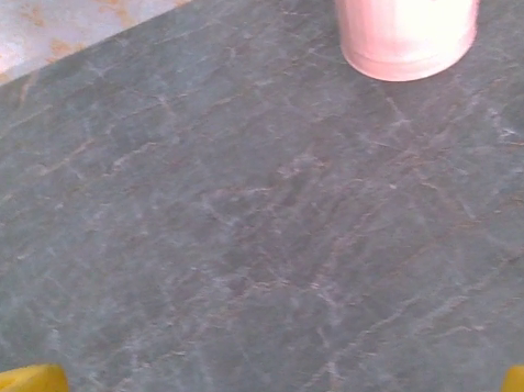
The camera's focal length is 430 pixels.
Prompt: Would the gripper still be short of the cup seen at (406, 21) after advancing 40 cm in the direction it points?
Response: no

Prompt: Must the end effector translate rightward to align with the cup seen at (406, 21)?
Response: yes

